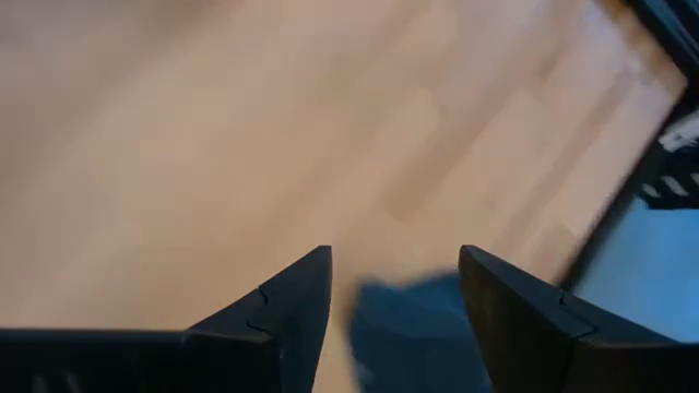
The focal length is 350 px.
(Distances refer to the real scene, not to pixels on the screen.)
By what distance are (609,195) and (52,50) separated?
624 millimetres

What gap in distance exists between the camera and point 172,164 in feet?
1.06

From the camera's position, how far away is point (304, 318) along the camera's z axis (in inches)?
3.05

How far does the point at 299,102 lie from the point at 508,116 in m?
0.25

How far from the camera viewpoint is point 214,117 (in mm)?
336

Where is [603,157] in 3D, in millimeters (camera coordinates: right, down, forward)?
(325, -55, 454)

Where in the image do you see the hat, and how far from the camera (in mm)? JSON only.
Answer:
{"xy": [410, 326], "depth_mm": 324}

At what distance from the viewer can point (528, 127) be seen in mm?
427

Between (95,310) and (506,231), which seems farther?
(506,231)

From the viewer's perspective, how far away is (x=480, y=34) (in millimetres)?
419

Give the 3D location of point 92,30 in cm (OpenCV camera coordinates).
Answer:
(-23.4, -15.3, 31.4)

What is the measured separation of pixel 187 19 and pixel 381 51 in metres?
0.20

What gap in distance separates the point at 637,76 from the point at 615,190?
0.16m

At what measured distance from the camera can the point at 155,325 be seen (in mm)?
313

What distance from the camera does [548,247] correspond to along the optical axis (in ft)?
1.39

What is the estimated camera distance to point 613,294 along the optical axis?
0.44m

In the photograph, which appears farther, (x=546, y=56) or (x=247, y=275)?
(x=546, y=56)

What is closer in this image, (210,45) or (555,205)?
(210,45)
